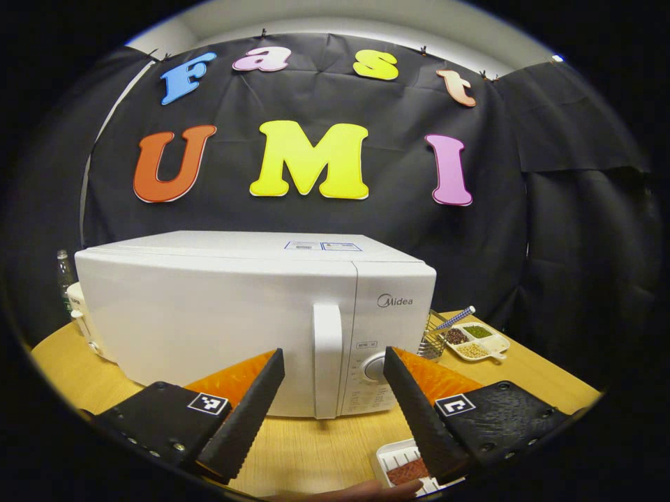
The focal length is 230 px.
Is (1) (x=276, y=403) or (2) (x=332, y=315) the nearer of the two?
(2) (x=332, y=315)

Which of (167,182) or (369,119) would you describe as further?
(369,119)

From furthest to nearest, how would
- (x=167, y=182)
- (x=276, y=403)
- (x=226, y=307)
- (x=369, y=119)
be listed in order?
(x=369, y=119)
(x=167, y=182)
(x=276, y=403)
(x=226, y=307)

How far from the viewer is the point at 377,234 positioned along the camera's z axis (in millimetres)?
630

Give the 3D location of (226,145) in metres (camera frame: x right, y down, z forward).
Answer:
(-0.330, -0.364, 0.548)

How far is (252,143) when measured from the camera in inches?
22.16

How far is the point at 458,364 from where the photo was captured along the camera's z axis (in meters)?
0.32

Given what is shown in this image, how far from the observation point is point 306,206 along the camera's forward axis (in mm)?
607

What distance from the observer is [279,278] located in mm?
159

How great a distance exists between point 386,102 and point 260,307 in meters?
0.81

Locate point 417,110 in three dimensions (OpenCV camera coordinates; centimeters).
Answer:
(29.1, -57.6, 61.2)

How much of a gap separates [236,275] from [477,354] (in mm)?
445

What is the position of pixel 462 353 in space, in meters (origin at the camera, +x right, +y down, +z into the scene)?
(0.245, 0.225, 0.337)

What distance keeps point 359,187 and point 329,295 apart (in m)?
0.53

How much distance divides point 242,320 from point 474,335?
1.577 feet

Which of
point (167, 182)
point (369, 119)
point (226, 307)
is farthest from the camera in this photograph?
point (369, 119)

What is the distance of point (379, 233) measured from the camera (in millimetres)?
630

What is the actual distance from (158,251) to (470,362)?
1.710 ft

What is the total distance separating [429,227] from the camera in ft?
2.12

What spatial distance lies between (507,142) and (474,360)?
100.1 cm

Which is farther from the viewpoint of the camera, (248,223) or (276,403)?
(248,223)

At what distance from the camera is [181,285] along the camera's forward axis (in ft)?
0.49

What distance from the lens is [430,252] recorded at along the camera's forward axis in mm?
653
